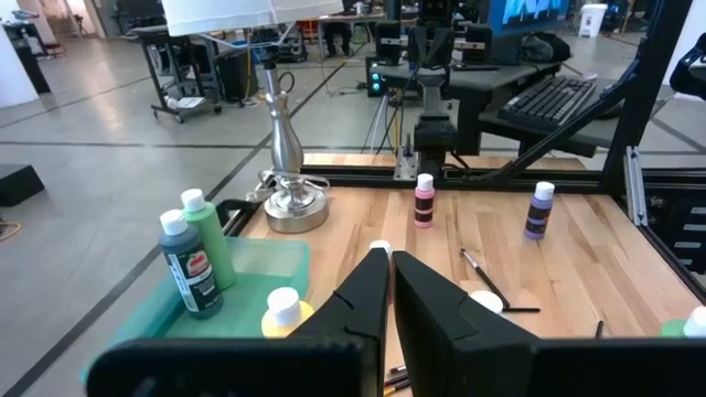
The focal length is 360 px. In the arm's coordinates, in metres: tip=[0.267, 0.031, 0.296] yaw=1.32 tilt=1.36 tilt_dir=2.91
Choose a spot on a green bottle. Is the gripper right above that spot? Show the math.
Green bottle: at (200, 210)
Going straight down, the gripper lands: below the picture
Error right in the picture: about -0.198 m
Error up in the picture: about 0.254 m
Picture right, in the arm's axes = (cos(yaw), sin(yaw)) = (cos(1.32), sin(1.32)) = (0.248, 0.969)
Picture up, in the arm's axes = (-sin(yaw), cos(yaw)) = (-0.969, 0.248)
Move = error right * picture right + error up * picture up = -0.198 * (0.248, 0.969) + 0.254 * (-0.969, 0.248) = (-0.295, -0.129) m
Goal = tip + move = (0.267, 0.031) + (-0.295, -0.129) = (-0.028, -0.098) m
Distance to move = sqrt((-0.295)^2 + (-0.129)^2) = 0.322 m
Lined up (within 0.02 m)? 0.322 >= 0.02, so no
